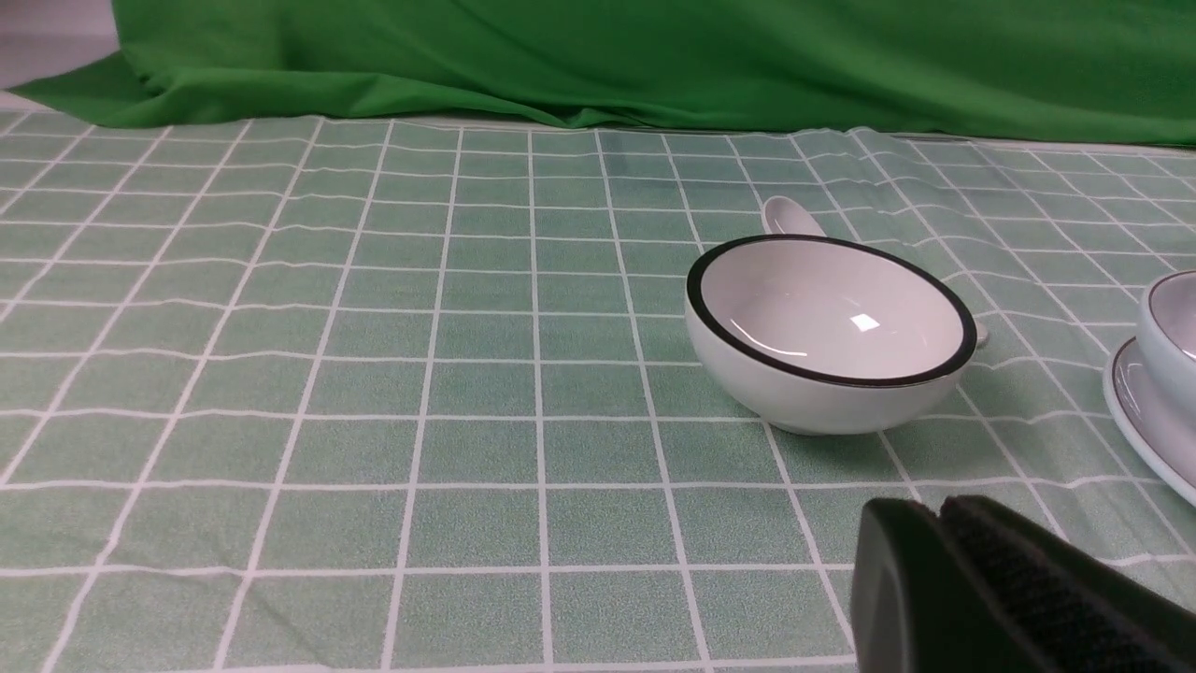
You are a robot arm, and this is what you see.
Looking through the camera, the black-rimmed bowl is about 37.8 cm away.
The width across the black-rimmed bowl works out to 11.2 cm.
